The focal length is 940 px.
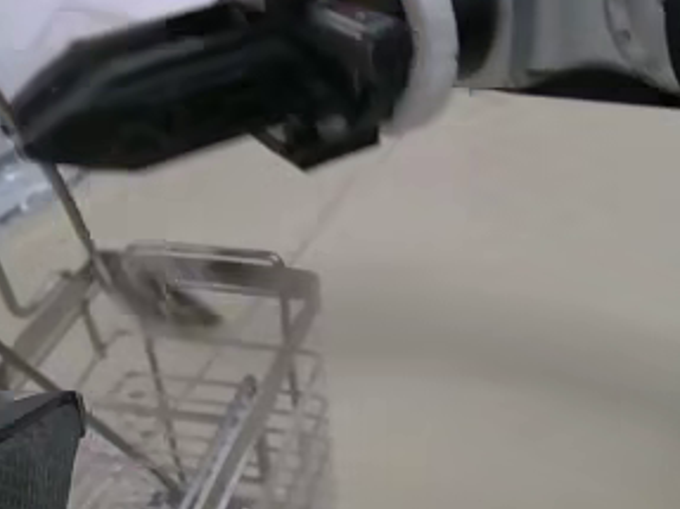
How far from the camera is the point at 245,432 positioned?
0.816 feet

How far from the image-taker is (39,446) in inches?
3.48

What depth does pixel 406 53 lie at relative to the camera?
0.263 metres

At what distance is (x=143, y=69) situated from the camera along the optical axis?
238mm

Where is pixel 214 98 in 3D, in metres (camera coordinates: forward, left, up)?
(0.248, 0.033, 0.040)

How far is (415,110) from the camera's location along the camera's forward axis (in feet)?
0.896

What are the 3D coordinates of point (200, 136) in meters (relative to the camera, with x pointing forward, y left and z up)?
(0.250, 0.037, 0.031)

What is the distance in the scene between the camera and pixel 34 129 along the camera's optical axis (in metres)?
0.235

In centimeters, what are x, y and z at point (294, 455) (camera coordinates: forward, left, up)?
(32.0, 1.6, -7.0)

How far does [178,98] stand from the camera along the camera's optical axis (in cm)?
24.2

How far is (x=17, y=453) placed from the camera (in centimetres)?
8.2

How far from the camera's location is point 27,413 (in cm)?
8.9
